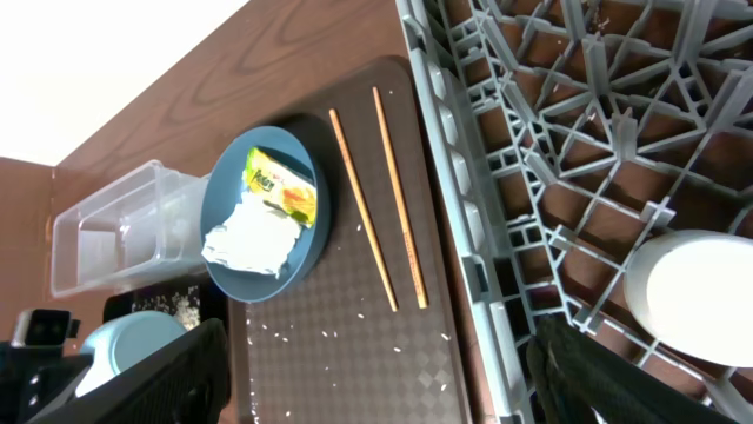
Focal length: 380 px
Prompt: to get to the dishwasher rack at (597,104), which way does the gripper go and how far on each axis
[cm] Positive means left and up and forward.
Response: -16.7, 2.5, 22.1

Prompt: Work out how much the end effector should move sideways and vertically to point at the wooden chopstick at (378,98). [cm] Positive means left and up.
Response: -0.3, 0.9

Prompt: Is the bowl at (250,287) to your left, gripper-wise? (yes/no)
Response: Yes

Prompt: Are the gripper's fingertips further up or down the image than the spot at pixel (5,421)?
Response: Up

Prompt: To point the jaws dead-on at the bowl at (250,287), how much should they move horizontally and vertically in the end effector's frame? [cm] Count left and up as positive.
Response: 14.6, -19.8

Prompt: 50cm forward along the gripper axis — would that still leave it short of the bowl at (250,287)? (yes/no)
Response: No

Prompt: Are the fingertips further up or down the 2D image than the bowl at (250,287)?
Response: Down

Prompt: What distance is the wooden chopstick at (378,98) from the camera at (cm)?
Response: 41.6

